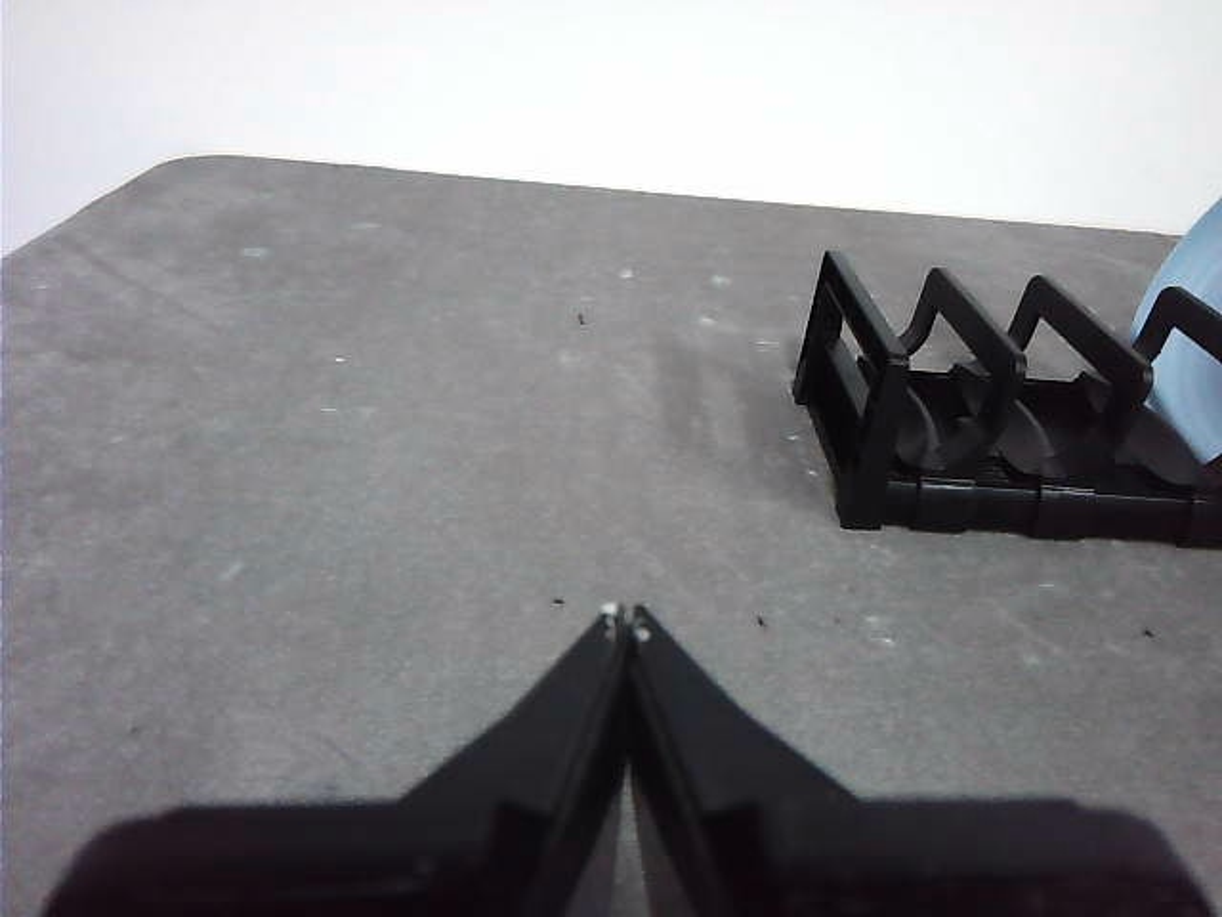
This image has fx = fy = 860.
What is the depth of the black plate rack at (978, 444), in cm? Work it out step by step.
Actual span: about 16.1 cm
Opposite edges: (793, 388), (1146, 406)
Span in pixels = sqrt((1146 - 793)^2 + (406 - 388)^2) = 353 px
Depth = focal length * actual span / span in pixels = 860 * 16.1 / 353 = 39.2 cm
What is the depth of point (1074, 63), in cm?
71.0
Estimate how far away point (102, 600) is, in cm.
28.8
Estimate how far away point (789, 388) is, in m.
0.469
